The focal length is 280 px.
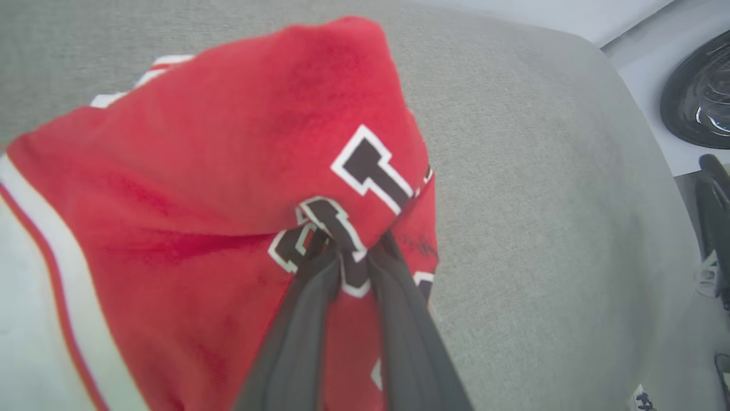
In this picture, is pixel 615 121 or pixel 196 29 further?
pixel 615 121

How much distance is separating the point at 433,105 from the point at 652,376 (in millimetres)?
400

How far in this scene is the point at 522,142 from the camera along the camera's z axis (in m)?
0.288

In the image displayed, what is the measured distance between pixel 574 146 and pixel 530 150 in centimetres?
9.1

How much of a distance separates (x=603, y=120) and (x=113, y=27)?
0.568 m

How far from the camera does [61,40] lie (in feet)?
0.518

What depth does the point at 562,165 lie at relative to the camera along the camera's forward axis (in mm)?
306

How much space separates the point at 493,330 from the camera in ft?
0.676

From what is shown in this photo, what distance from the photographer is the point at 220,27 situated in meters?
0.204

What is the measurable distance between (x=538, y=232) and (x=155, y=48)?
0.339m

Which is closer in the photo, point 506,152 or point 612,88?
point 506,152

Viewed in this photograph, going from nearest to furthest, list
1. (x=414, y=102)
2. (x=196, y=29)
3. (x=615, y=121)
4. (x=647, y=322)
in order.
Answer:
1. (x=196, y=29)
2. (x=414, y=102)
3. (x=647, y=322)
4. (x=615, y=121)

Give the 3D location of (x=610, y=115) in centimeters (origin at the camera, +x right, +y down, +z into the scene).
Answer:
(38.9, -12.7, 41.9)

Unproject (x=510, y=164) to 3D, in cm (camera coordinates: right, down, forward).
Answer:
(14.4, -3.1, 26.9)

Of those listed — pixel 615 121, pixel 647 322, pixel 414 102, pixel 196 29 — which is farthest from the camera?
pixel 615 121

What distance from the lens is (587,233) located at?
0.289 meters

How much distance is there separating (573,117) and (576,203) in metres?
0.135

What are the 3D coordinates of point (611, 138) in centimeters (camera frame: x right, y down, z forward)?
(36.2, -8.5, 38.9)

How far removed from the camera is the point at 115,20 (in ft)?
0.579

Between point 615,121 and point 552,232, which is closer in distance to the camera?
point 552,232

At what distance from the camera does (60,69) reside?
15.2 centimetres

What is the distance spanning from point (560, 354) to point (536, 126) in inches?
9.12

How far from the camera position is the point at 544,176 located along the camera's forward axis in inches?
11.28
